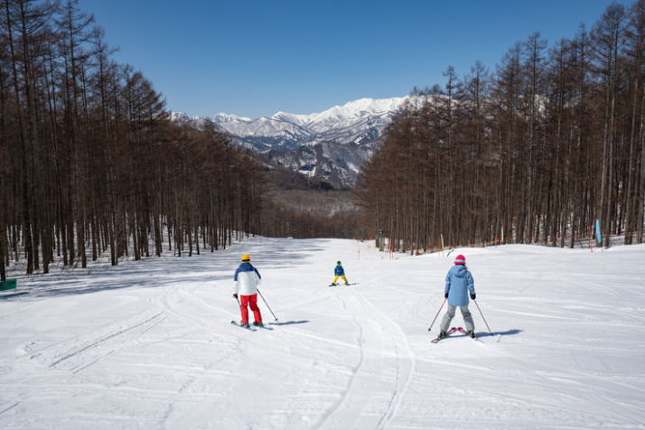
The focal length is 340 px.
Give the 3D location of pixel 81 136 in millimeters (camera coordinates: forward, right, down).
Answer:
(19906, -14111, -4580)

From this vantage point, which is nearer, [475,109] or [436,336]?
[436,336]

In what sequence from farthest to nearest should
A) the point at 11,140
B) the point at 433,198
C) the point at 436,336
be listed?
the point at 433,198, the point at 11,140, the point at 436,336

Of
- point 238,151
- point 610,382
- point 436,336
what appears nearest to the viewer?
point 610,382

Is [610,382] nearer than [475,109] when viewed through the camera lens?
Yes

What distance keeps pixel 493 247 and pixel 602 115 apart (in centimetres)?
1001

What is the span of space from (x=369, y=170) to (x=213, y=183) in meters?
18.7

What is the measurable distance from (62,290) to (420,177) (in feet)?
83.4

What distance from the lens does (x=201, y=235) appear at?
1697 inches

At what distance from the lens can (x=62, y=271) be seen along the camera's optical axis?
18.7 meters

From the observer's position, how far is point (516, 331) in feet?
26.2

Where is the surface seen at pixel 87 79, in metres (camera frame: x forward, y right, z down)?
(20.75, -14.38, -8.25)

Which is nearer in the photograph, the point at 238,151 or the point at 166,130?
the point at 166,130

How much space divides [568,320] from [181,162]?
30.0 m

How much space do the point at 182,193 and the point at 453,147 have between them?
24.7 m

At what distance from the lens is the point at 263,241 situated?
48.8 metres

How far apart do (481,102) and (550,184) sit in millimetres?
7947

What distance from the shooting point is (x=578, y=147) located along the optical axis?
21.7 m

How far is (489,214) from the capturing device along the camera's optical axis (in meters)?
32.3

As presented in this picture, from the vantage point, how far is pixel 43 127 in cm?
2262

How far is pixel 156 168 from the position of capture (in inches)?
1060

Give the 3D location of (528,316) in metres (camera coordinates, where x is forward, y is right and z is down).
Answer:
(9.16, 5.55, 2.74)

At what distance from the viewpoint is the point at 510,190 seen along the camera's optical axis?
26.8 metres
